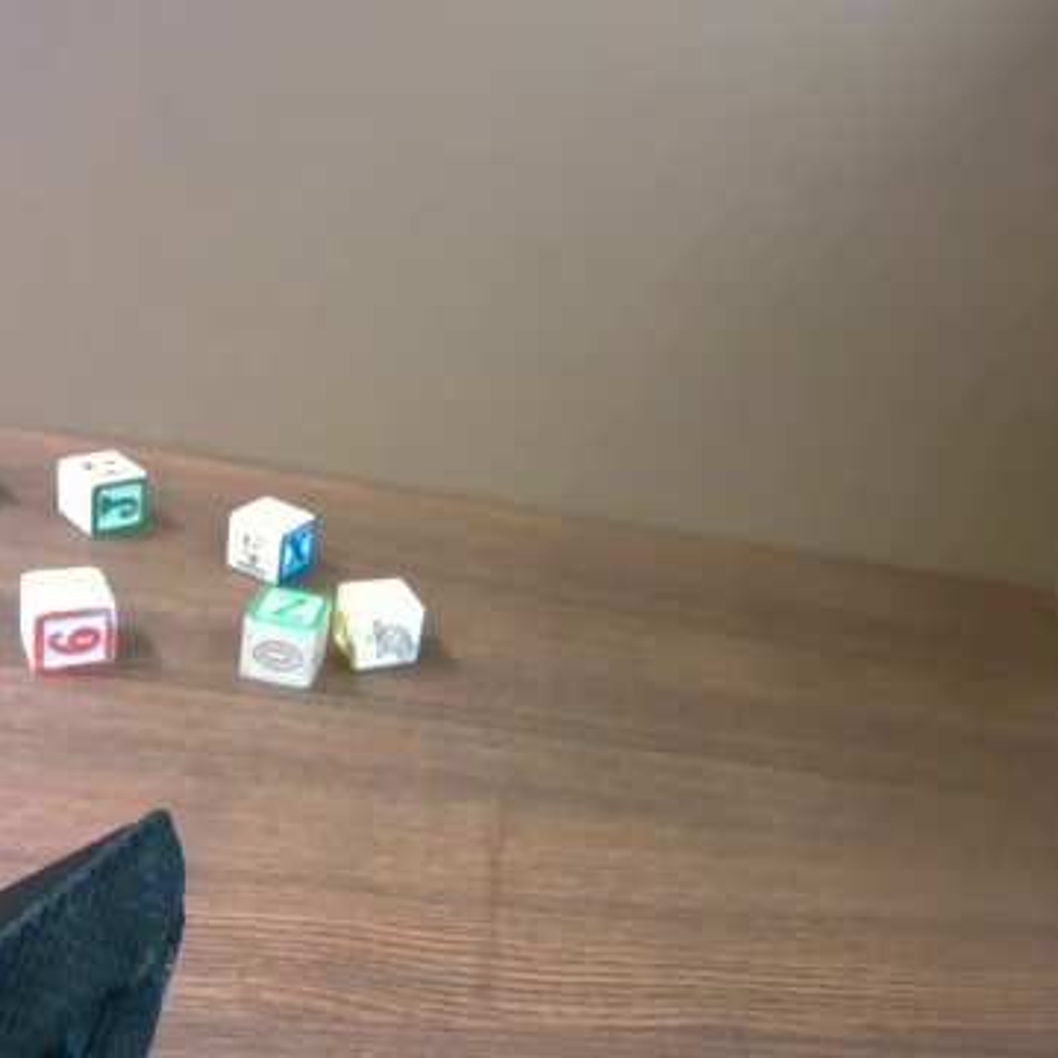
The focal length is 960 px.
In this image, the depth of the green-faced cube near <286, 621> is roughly 40 centimetres.
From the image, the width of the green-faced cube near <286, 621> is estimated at 3 centimetres.
